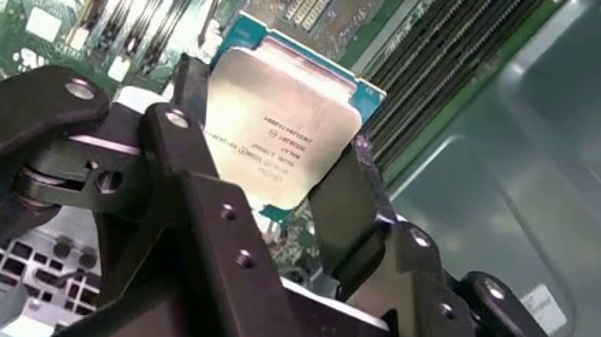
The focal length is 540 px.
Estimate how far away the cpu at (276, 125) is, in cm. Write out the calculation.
Physical span ≈ 4.2 cm
Edges: (207, 85), (337, 160)
Span in pixels = √((337 - 207)² + (160 - 85)²) = 150 px
Distance from the camera = focal length · physical span / span in pixels = 540 · 4.2 / 150 = 15.1 cm
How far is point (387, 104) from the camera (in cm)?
25.3
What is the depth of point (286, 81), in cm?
13.8
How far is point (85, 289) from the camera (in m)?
0.320
